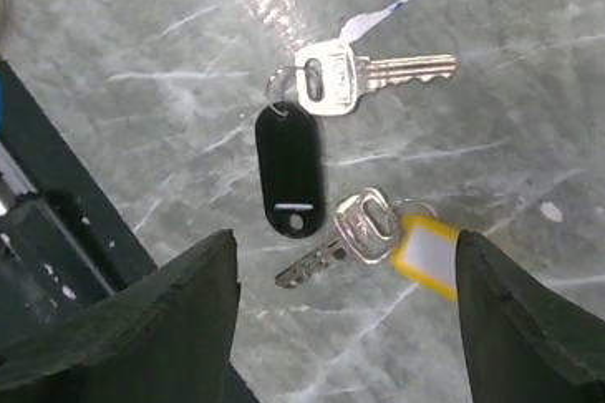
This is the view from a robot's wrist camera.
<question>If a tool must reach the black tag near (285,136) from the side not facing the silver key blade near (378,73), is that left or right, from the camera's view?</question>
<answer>left</answer>
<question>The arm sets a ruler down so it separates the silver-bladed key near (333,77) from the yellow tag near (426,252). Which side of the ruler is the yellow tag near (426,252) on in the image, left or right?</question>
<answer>right</answer>
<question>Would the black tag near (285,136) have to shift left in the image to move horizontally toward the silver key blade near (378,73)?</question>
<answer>no</answer>
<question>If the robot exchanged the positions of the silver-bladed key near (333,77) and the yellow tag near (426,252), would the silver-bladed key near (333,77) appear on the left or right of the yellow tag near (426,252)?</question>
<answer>right</answer>
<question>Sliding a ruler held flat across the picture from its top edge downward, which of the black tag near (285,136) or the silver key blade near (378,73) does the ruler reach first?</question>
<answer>the silver key blade</answer>
